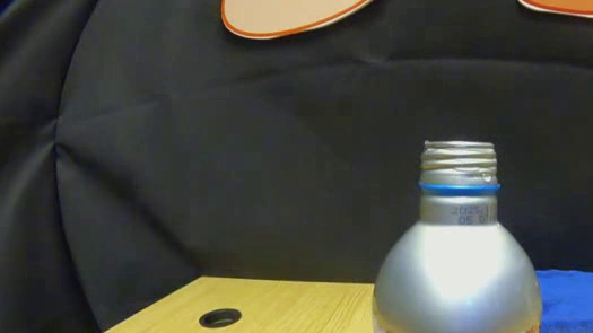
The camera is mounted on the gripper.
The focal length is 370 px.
Input: Give the 3D distance separating the surface at (368,43) and the surface at (351,104).
Output: approx 8.4 centimeters
Input: depth from camera for the surface at (443,278)
Output: It's about 8.9 centimeters away.
Input: What's the distance to the surface at (576,62) from the camera position?
Output: It's roughly 29.5 centimeters from the lens.
Input: the depth at the surface at (221,46)?
Output: The surface at (221,46) sits about 46.7 centimeters away.
Input: Looking at this photo, what's the depth of the surface at (368,43)?
Output: It's about 39.3 centimeters away.
